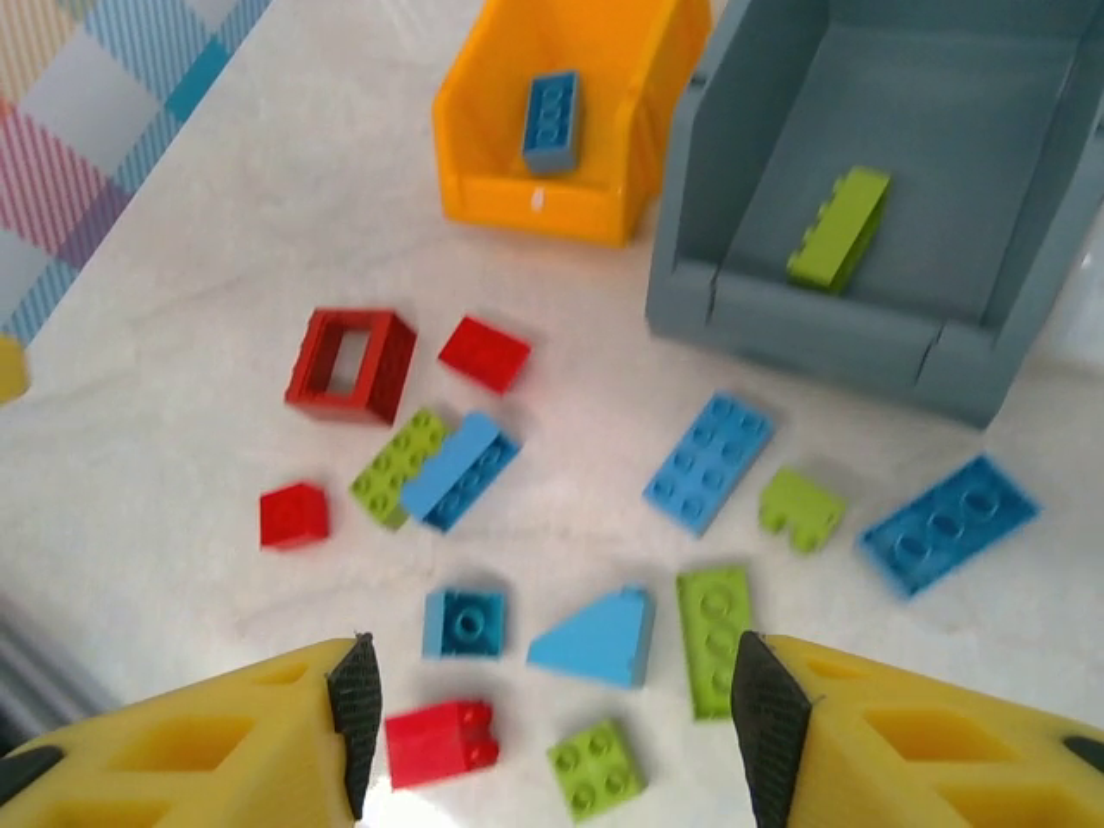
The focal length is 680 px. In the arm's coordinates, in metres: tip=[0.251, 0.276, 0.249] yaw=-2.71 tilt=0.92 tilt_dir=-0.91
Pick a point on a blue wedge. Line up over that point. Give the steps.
Blue wedge: pixel (597, 639)
Where the gripper would land: (703, 704)
Gap right in the image: about -0.041 m
Gap up in the image: about 0.026 m
Image right, in the arm's axes = (cos(yaw), sin(yaw)) = (cos(-2.71), sin(-2.71)) = (-0.908, -0.418)
Image up, in the arm's axes = (-sin(yaw), cos(yaw)) = (0.418, -0.908)
Move = gap right * image right + gap up * image up = -0.041 * (-0.908, -0.418) + 0.026 * (0.418, -0.908) = (0.048, -0.006) m
New position = tip + move = (0.251, 0.276) + (0.048, -0.006) = (0.299, 0.270) m
Distance to move = sqrt(0.048^2 + (-0.006)^2) = 0.048 m
Lined up before moving (within 0.02 m)? 0.048 >= 0.02, so no
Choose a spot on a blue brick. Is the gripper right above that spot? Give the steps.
Blue brick: pixel (552, 119)
Where the gripper would land: (703, 704)
Gap right in the image: about -0.055 m
Gap up in the image: about 0.334 m
Image right, in the arm's axes = (cos(yaw), sin(yaw)) = (cos(-2.71), sin(-2.71)) = (-0.908, -0.418)
Image up, in the arm's axes = (-sin(yaw), cos(yaw)) = (0.418, -0.908)
Move = gap right * image right + gap up * image up = -0.055 * (-0.908, -0.418) + 0.334 * (0.418, -0.908) = (0.190, -0.280) m
New position = tip + move = (0.251, 0.276) + (0.190, -0.280) = (0.441, -0.004) m
Distance to move = sqrt(0.190^2 + (-0.280)^2) = 0.338 m
Lined up (within 0.02 m)? 0.338 >= 0.02, so no
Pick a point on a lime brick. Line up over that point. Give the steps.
Lime brick: pixel (839, 226)
Where the gripper would land: (703, 704)
Gap right in the image: about 0.088 m
Gap up in the image: about 0.208 m
Image right, in the arm's axes = (cos(yaw), sin(yaw)) = (cos(-2.71), sin(-2.71)) = (-0.908, -0.418)
Image up, in the arm's axes = (-sin(yaw), cos(yaw)) = (0.418, -0.908)
Move = gap right * image right + gap up * image up = 0.088 * (-0.908, -0.418) + 0.208 * (0.418, -0.908) = (0.007, -0.226) m
New position = tip + move = (0.251, 0.276) + (0.007, -0.226) = (0.258, 0.050) m
Distance to move = sqrt(0.007^2 + (-0.226)^2) = 0.226 m
Lined up before moving (within 0.02 m)? 0.226 >= 0.02, so no
